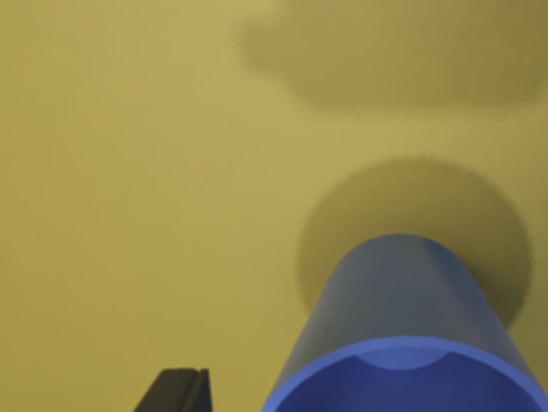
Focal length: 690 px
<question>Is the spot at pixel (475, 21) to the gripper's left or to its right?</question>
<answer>Right</answer>
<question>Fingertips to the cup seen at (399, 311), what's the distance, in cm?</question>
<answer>Around 6.9 cm</answer>
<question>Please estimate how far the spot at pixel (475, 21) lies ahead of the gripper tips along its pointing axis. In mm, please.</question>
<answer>Around 151 mm</answer>
